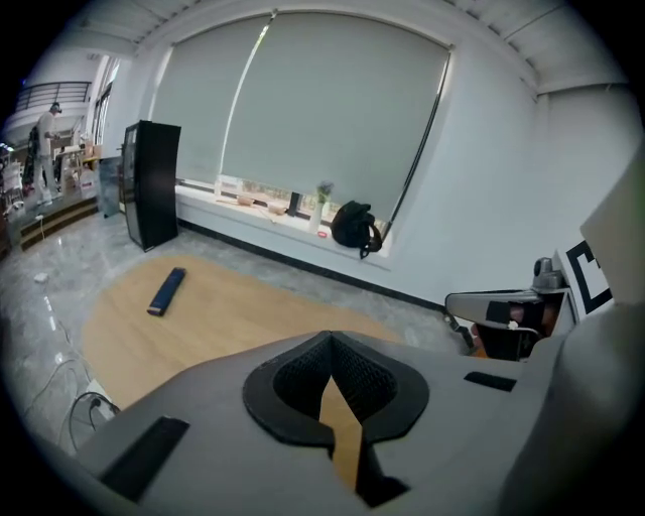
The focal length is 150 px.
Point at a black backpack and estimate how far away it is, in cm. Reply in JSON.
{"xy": [353, 223], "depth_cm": 106.5}
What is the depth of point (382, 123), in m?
0.92
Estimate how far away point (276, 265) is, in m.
1.32
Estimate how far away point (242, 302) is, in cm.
39.0
